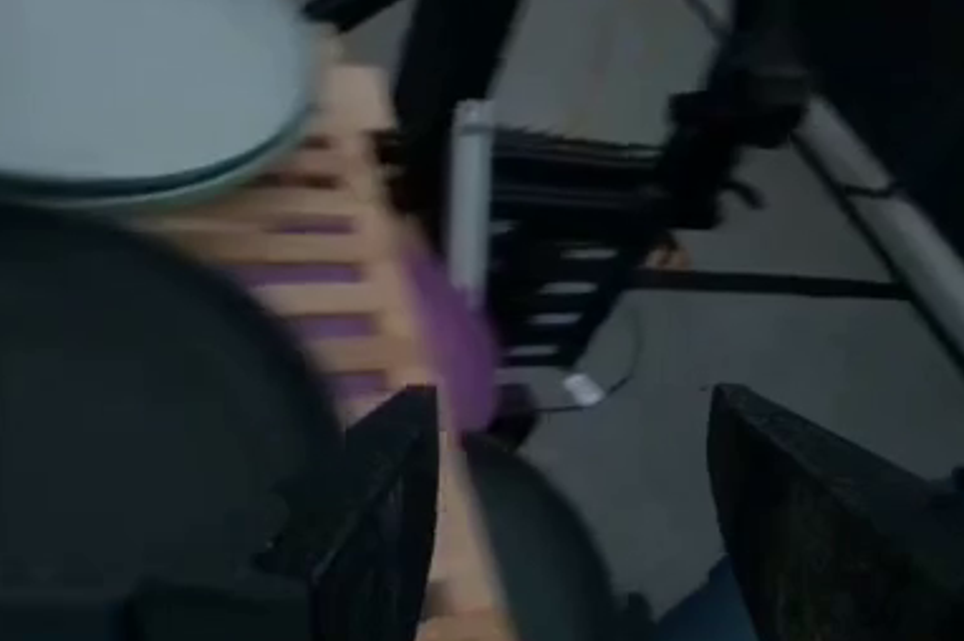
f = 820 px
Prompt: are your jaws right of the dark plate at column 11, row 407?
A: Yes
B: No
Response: A

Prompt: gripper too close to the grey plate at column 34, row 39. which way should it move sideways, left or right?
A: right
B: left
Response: A

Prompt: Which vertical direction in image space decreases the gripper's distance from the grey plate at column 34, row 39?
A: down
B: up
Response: B

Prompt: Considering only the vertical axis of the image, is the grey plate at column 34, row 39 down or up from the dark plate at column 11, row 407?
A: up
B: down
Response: A

